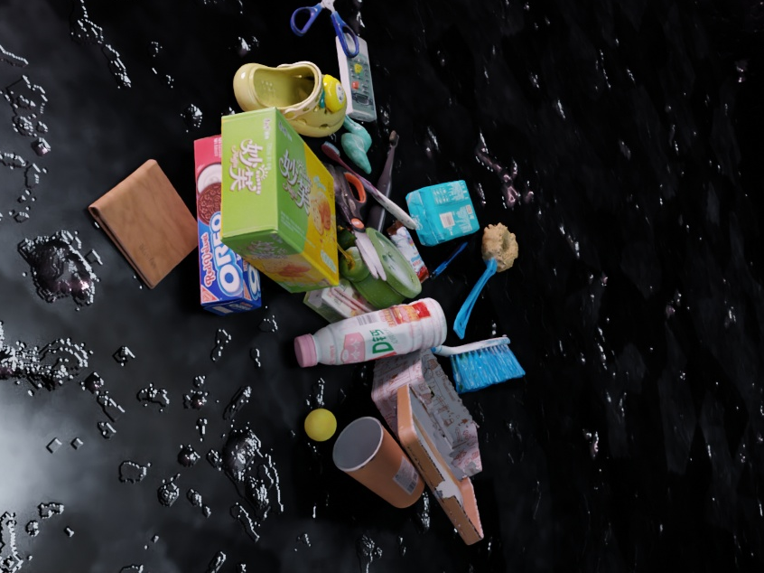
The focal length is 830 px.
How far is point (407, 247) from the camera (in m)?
1.259
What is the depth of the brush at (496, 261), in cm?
140.6
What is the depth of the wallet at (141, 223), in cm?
93.8
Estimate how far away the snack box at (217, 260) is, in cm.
98.5
